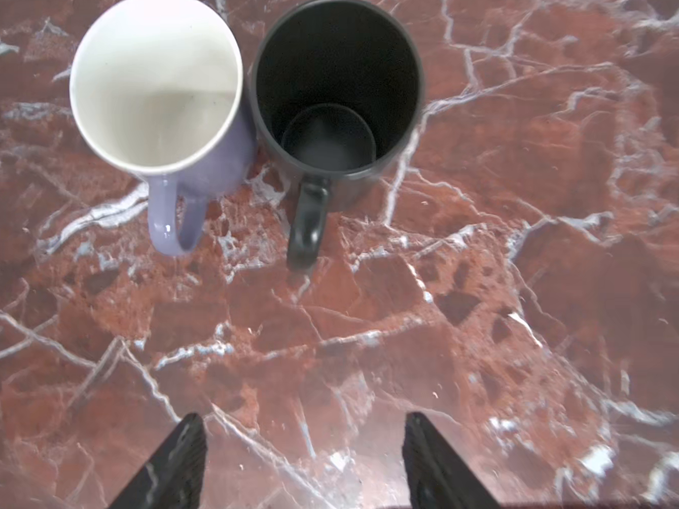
Suppose I mirror this picture across its horizontal axis. Would the lavender mug @ (186, 63) then appear on the left or right? Answer: left
If the image were flipped left-to-right, on which side of the black mug @ (338, 78) would the lavender mug @ (186, 63) be, left or right? Answer: right
